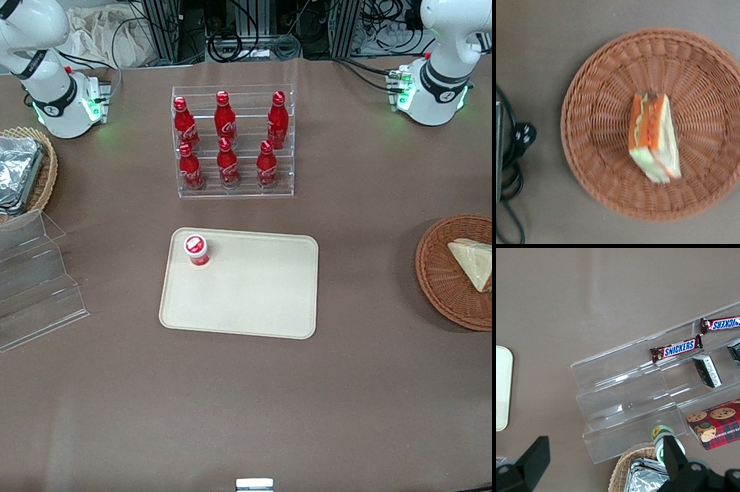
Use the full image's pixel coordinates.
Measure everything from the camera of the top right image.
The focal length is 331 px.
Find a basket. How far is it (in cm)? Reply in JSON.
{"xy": [720, 91], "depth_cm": 51.7}
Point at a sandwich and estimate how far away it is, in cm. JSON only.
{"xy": [654, 137], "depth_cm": 41.5}
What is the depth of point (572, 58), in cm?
51.4
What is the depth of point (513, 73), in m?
0.514
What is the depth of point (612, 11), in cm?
50.2
